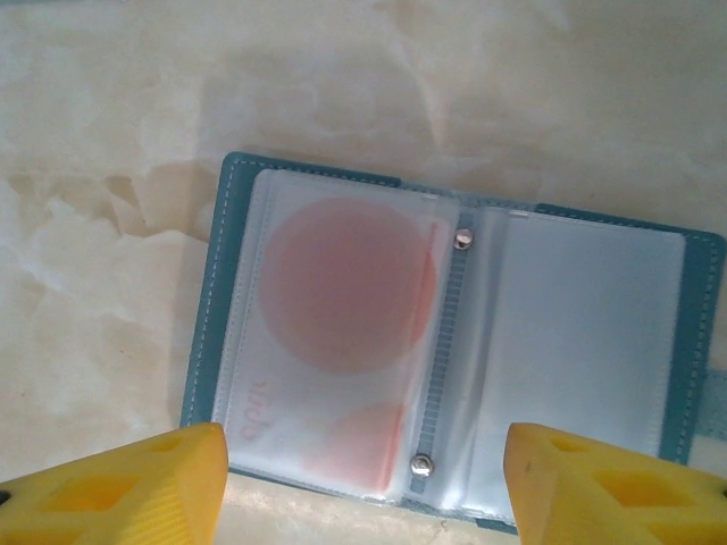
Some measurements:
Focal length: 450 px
- the teal card holder at <231, 239> camera distance: 0.144 metres
- pixel <27, 349> depth from viewpoint: 0.155 metres
- depth to the red-and-white credit card at <341, 284>: 0.138 metres
- pixel <233, 44> distance from viewpoint: 0.152 metres
- pixel <108, 225> z-depth: 0.154 metres
